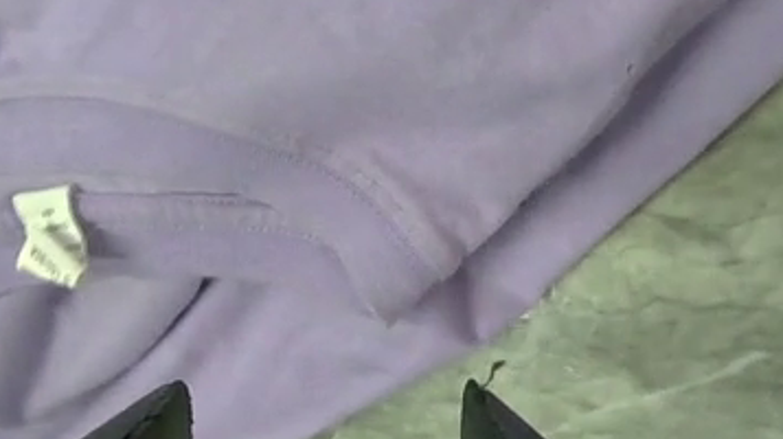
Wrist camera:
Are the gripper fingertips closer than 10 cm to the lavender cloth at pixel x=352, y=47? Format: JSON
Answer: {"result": true}
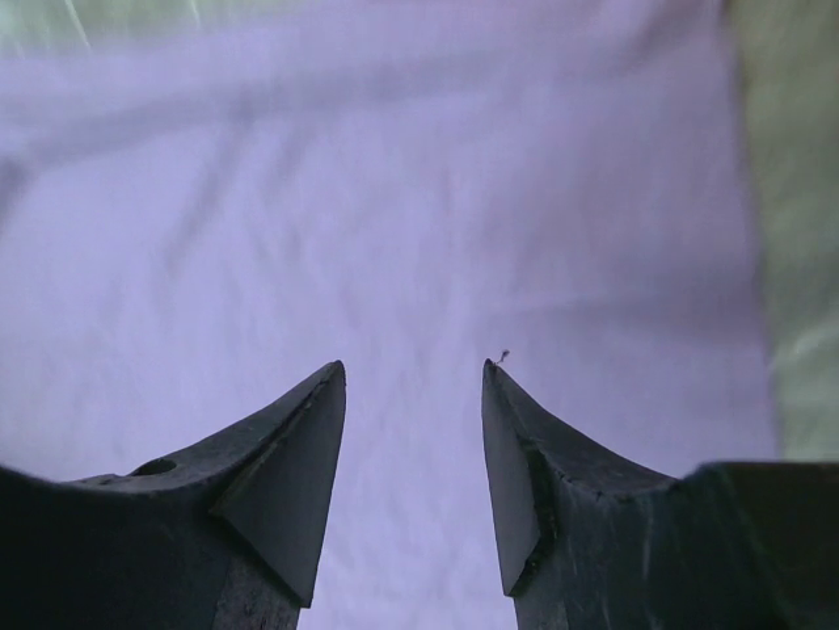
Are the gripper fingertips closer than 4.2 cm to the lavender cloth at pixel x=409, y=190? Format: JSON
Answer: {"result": false}
